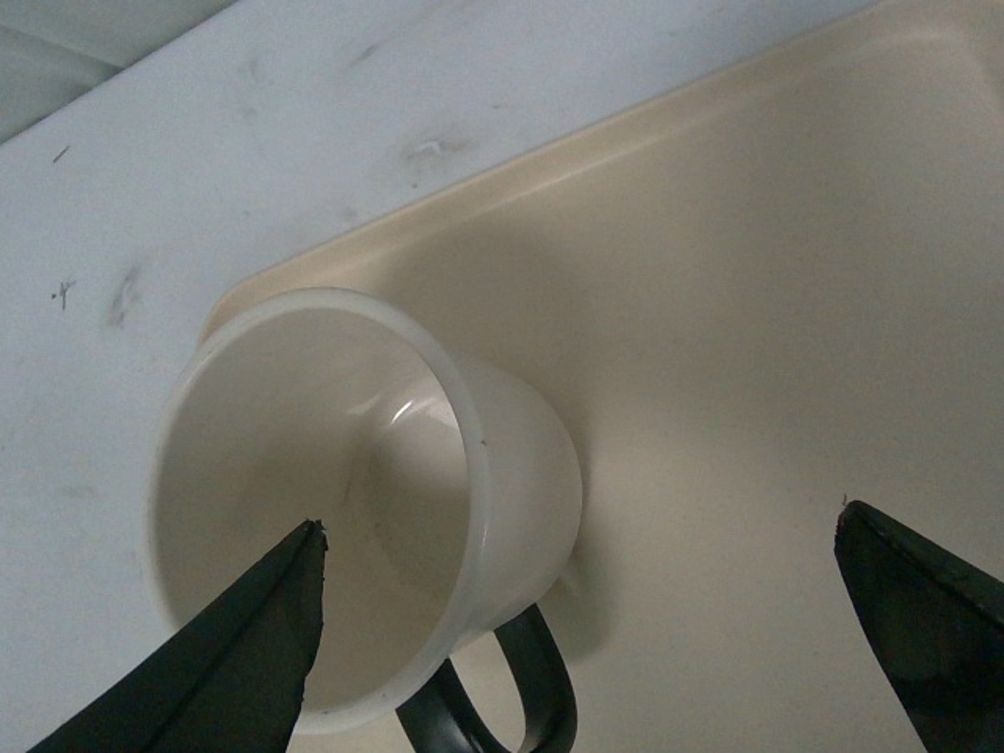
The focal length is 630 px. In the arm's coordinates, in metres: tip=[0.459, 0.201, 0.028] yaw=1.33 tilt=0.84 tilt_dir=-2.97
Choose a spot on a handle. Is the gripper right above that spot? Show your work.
Handle: pixel (441, 722)
Spot straight below the gripper: (657, 527)
Offset right in the image: about -0.033 m
Offset up in the image: about -0.040 m
Image right, in the arm's axes = (cos(yaw), sin(yaw)) = (cos(1.33), sin(1.33)) = (0.238, 0.971)
Image up, in the arm's axes = (-sin(yaw), cos(yaw)) = (-0.971, 0.238)
Move = offset right * image right + offset up * image up = -0.033 * (0.238, 0.971) + (-0.040) * (-0.971, 0.238) = (0.031, -0.042) m
New position = tip + move = (0.459, 0.201) + (0.031, -0.042) = (0.490, 0.159) m
Distance to move = sqrt(0.031^2 + (-0.042)^2) = 0.052 m
Lined up (within 0.02 m)? 0.052 >= 0.02, so no
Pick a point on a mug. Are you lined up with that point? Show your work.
Mug: pixel (322, 408)
Spot straight below the gripper: (657, 527)
Offset right in the image: about -0.102 m
Offset up in the image: about 0.037 m
Image right, in the arm's axes = (cos(yaw), sin(yaw)) = (cos(1.33), sin(1.33)) = (0.238, 0.971)
Image up, in the arm's axes = (-sin(yaw), cos(yaw)) = (-0.971, 0.238)
Move = offset right * image right + offset up * image up = -0.102 * (0.238, 0.971) + 0.037 * (-0.971, 0.238) = (-0.060, -0.090) m
New position = tip + move = (0.459, 0.201) + (-0.060, -0.090) = (0.399, 0.111) m
Distance to move = sqrt((-0.060)^2 + (-0.090)^2) = 0.108 m
Lined up (within 0.02 m)? 0.108 >= 0.02, so no
